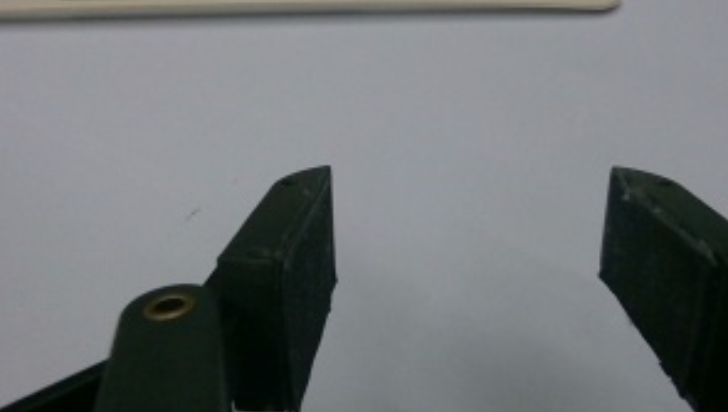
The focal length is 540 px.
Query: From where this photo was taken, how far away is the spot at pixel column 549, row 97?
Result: 22.3 cm
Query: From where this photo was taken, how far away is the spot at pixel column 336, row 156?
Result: 21.1 cm
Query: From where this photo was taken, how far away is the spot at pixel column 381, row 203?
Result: 19.4 cm
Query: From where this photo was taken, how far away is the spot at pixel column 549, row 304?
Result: 16.3 cm
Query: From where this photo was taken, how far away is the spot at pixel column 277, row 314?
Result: 7.3 cm
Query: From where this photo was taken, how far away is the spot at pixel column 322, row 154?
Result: 21.2 cm
